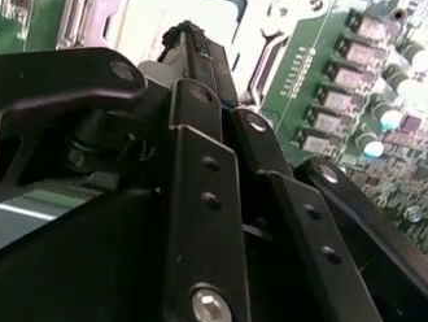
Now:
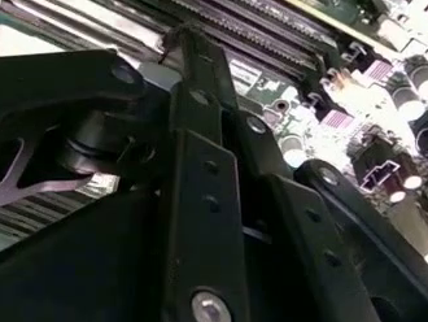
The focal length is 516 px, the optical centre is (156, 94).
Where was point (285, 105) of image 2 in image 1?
[402, 14]
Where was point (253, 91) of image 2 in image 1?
[370, 5]
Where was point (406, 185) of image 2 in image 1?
out of view
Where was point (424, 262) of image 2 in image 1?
on the gripper
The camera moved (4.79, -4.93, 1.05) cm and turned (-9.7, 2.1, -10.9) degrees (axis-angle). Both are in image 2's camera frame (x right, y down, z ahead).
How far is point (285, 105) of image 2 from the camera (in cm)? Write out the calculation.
In image 1: (402, 14)
Lens distortion: small
Corrected for the turn = (402, 14) rotated by (9.7, -2.1, 10.9) degrees = (406, -28)
Parallax in y = -28 - 105 = -133 px
Pixels from centre = -28 - 94 = -122 px
Depth = (focal length × move down - pixels from centre × move ahead) / parallax = (516 × (-4.93) - (-122) × 1.05) / (-133) = (-2543.88 - (-128.1)) / (-133) = -2415.78 / (-133) = 18.2 cm
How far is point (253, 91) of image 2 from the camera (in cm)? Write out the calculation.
In image 1: (370, 5)
Lens distortion: small
Corrected for the turn = (370, 5) rotated by (9.7, -2.1, 10.9) degrees = (377, -44)
Parallax in y = -44 - 91 = -135 px
Pixels from centre = -44 - 94 = -138 px
Depth = (focal length × move down - pixels from centre × move ahead) / parallax = (516 × (-4.93) - (-138) × 1.05) / (-135) = (-2543.88 - (-144.9)) / (-135) = -2398.98 / (-135) = 17.8 cm
